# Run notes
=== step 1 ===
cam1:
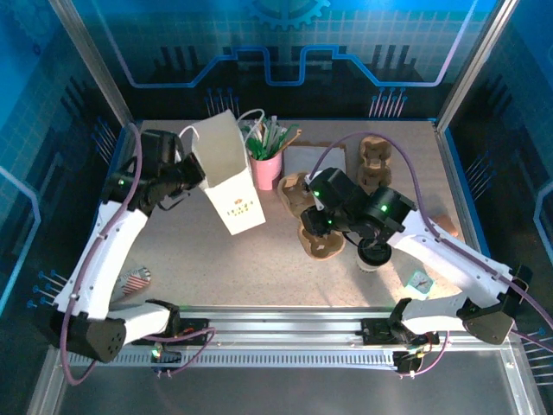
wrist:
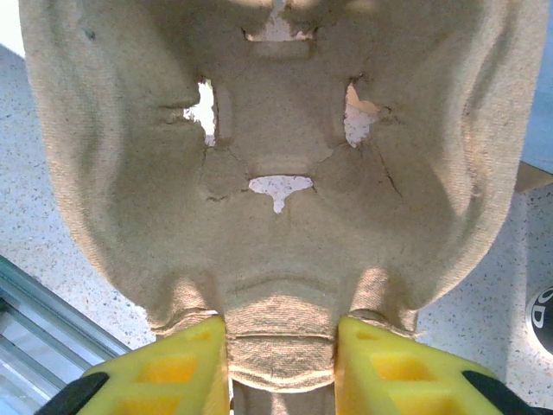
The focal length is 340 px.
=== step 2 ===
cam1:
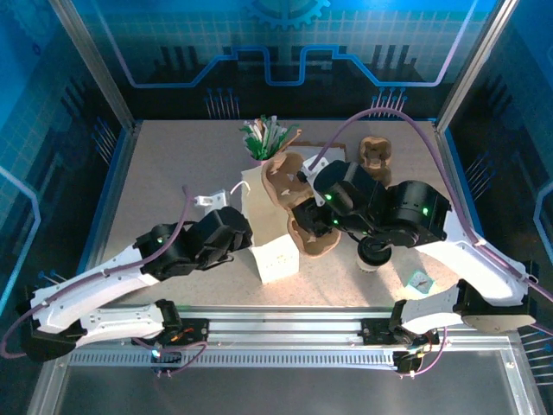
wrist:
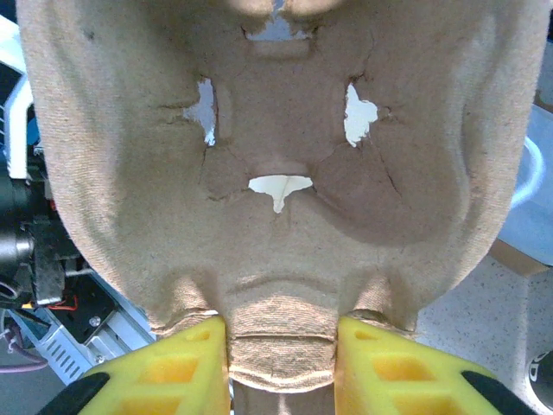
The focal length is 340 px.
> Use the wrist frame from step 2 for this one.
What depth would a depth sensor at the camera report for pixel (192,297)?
91 millimeters
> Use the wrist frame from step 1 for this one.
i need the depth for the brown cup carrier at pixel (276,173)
110 millimeters
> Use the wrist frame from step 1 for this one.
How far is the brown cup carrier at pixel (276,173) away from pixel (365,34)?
48 millimeters
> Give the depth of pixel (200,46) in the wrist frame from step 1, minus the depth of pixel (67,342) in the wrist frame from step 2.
-372 millimeters
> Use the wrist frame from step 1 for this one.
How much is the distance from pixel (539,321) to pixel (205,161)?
315 millimeters
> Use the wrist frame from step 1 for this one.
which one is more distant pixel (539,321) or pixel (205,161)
pixel (539,321)
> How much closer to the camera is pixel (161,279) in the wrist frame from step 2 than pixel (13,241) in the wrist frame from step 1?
288 millimeters
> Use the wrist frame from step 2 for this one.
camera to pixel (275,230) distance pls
95 millimeters
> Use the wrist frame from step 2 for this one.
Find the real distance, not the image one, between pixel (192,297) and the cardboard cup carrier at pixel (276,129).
58 millimeters
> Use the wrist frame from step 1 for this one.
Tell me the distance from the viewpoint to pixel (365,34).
95 millimeters
